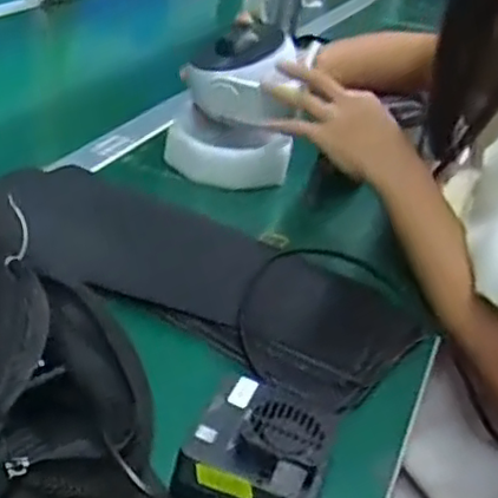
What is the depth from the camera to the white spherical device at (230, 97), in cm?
72.7
